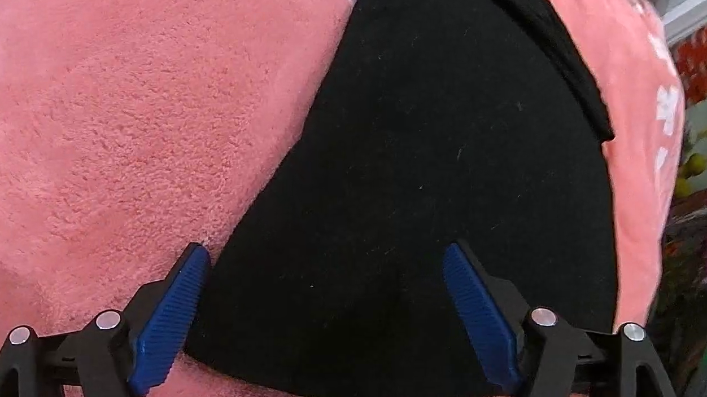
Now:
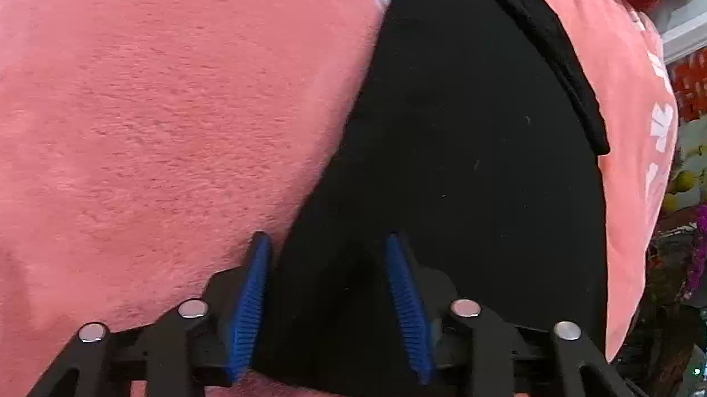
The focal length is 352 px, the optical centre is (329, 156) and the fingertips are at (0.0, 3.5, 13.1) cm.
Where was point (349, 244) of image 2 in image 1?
[307, 243]
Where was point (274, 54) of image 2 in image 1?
[235, 53]
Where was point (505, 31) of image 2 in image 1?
[489, 17]
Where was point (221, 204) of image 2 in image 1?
[181, 203]
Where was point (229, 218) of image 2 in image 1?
[189, 217]
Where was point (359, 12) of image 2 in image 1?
[327, 6]
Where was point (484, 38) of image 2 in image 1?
[466, 25]
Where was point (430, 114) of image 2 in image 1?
[402, 102]
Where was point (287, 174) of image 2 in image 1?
[248, 170]
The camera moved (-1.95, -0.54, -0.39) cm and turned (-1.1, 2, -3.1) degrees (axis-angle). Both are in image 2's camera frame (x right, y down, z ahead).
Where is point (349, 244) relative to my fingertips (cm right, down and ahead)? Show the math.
In image 1: (307, 243)
Lens distortion: small
With the camera's turn undone = (307, 243) rotated by (1.1, -2, 3.1) degrees = (290, 234)
Disparity in x = 290 - 349 = -59 px
Pixels from centre = 290 - 329 = -39 px
Depth = (focal length · move right - pixels from centre · move ahead) / disparity = (352 · (-1.95) - (-39) · (-0.39)) / (-59) = (-686.4 - 15.21) / (-59) = -701.61 / (-59) = 11.9 cm
Right of the camera = (x - centre x) · depth / focal length = (349 - 329) · 11.9 / 352 = 0.7 cm
Down from the camera = (y - centre y) · depth / focal length = (244 - 156) · 11.9 / 352 = 3.0 cm
From the fingertips = (right, down, depth) - fingertips = (0.7, 3.0, 11.9) - (0.0, 3.5, 13.1) = (0.7, -0.5, -1.2) cm
Would the fingertips close on that exact spot? yes
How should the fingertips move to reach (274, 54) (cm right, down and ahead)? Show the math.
In image 1: (235, 53)
Lens distortion: small
With the camera's turn undone = (235, 53) rotated by (1.1, -2, 3.1) degrees = (227, 39)
Disparity in x = 227 - 274 = -47 px
Pixels from centre = 227 - 329 = -102 px
Depth = (focal length · move right - pixels from centre · move ahead) / disparity = (352 · (-1.95) - (-102) · (-0.39)) / (-47) = (-686.4 - 39.78) / (-47) = -726.18 / (-47) = 15.5 cm
Right of the camera ≈ -2.5 cm
Down from the camera ≈ -4.6 cm
From the fingertips = (right, down, depth) - fingertips = (-2.5, -4.6, 15.5) - (0.0, 3.5, 13.1) = (-2.5, -8.1, 2.4) cm
Would the fingertips close on that exact spot? no
